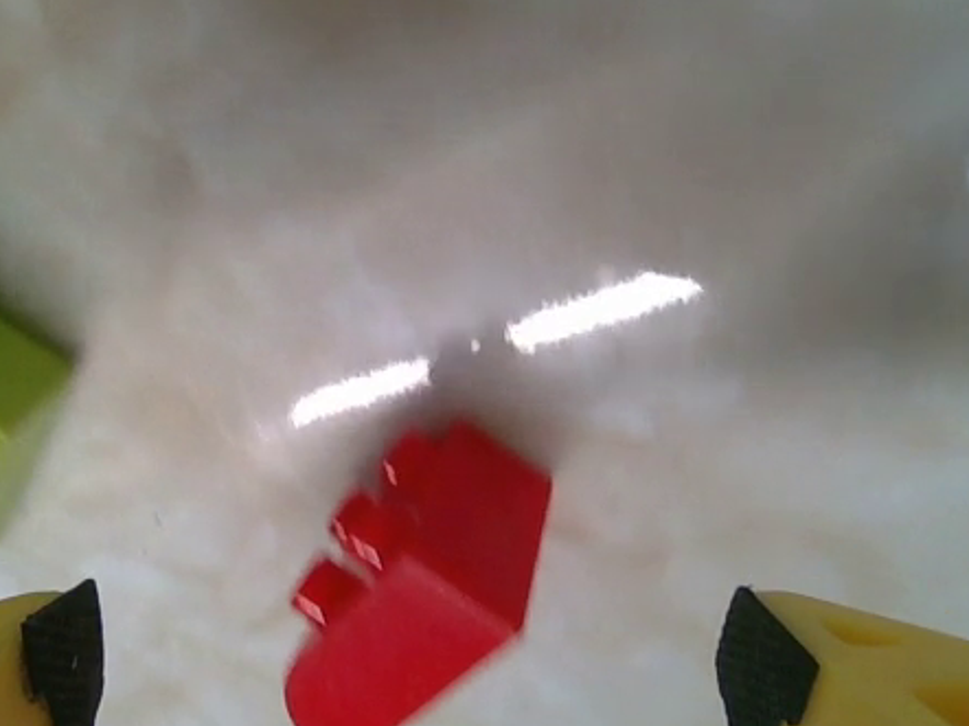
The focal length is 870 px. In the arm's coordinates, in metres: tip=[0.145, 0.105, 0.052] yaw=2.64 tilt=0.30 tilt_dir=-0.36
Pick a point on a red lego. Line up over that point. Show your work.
Red lego: pixel (422, 586)
Where the gripper would land: (492, 401)
Offset right in the picture: about -0.003 m
Offset up in the picture: about -0.010 m
Picture right, in the arm's axes = (cos(yaw), sin(yaw)) = (cos(2.64), sin(2.64)) = (-0.877, 0.481)
Picture up, in the arm's axes = (-sin(yaw), cos(yaw)) = (-0.481, -0.877)
Move = offset right * picture right + offset up * picture up = -0.003 * (-0.877, 0.481) + (-0.010) * (-0.481, -0.877) = (0.007, 0.007) m
New position = tip + move = (0.145, 0.105) + (0.007, 0.007) = (0.152, 0.112) m
Distance to move = sqrt(0.007^2 + 0.007^2) = 0.010 m
Lined up before the move (within 0.02 m)? 0.010 < 0.02, so yes
